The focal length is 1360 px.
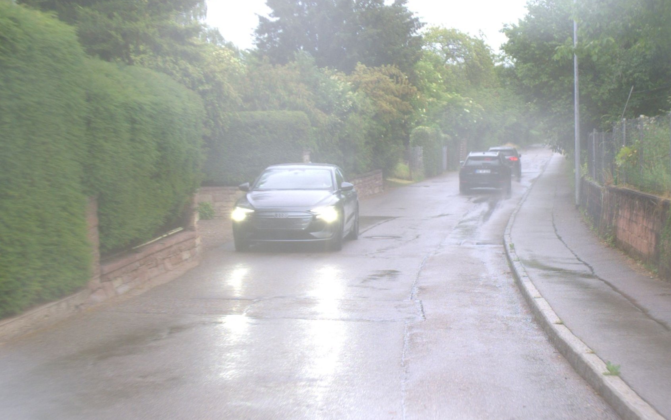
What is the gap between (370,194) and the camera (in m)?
41.6

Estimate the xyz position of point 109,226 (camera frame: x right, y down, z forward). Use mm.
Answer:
(-2482, 180, 15027)

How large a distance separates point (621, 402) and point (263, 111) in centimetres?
2491

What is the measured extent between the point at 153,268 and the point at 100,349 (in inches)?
229

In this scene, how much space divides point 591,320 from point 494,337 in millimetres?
925

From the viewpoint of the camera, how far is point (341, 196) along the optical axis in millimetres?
23584

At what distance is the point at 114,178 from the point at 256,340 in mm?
3074

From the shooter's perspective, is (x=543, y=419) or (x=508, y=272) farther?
(x=508, y=272)

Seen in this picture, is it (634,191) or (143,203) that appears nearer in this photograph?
(143,203)

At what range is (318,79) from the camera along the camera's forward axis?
119 feet

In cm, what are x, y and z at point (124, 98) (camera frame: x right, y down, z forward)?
(-226, -118, 1463)

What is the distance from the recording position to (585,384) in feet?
33.5

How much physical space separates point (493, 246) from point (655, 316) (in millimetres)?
11481

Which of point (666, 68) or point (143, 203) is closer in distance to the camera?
point (143, 203)

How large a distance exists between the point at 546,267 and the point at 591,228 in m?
7.89

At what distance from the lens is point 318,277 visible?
18.7 m

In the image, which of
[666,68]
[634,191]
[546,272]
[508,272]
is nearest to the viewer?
[546,272]

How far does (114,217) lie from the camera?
49.5ft

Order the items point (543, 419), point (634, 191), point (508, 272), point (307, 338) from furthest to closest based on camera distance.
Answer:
point (634, 191)
point (508, 272)
point (307, 338)
point (543, 419)

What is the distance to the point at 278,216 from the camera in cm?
2338

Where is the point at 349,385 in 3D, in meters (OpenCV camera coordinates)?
(0.10, 1.28, 10.05)

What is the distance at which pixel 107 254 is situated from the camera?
47.2 feet

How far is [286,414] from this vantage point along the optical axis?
8850 millimetres
